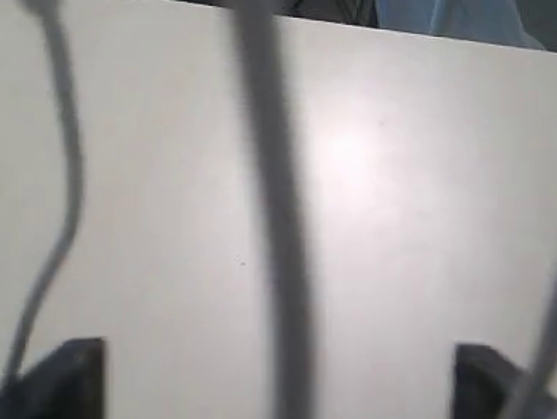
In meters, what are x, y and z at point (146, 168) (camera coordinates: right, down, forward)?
(-0.095, -0.029, 0.524)

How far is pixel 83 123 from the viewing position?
0.564m

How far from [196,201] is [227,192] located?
2.4 cm

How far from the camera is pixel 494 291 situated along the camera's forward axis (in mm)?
453

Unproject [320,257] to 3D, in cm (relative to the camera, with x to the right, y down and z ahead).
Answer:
(2.7, 3.0, 46.2)

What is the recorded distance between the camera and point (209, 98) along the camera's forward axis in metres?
0.622

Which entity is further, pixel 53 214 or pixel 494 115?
pixel 494 115

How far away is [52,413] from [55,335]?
1.019 ft

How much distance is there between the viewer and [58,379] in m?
0.098

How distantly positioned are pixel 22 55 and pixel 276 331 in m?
0.393

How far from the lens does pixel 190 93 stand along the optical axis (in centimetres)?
62.4

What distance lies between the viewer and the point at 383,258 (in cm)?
46.9

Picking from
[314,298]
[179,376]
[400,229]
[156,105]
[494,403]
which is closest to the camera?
[494,403]

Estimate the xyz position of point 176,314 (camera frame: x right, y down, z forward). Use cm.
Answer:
(-5.8, 5.9, 40.9)

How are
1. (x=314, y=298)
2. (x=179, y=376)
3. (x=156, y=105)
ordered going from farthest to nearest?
(x=156, y=105) > (x=314, y=298) > (x=179, y=376)

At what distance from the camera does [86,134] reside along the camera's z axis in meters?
0.551

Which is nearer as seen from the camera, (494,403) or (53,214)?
(494,403)

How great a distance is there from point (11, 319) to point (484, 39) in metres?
2.180

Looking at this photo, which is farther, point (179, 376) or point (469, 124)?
point (469, 124)

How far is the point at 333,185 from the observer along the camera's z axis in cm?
53.2

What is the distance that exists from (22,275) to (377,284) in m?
0.211

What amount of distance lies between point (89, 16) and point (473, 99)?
38.9cm

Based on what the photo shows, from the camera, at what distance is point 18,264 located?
430mm
